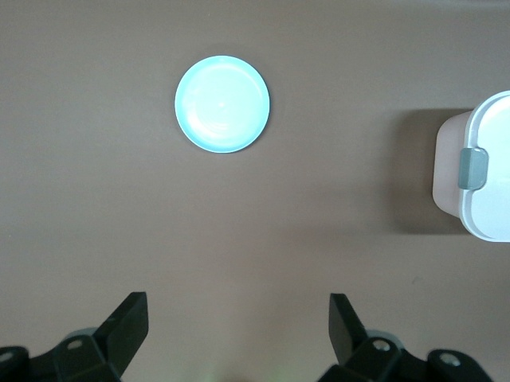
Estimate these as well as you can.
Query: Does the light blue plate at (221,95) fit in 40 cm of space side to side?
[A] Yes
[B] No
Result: [A]
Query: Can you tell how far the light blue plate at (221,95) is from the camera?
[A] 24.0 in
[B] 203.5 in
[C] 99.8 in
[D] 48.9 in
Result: [A]
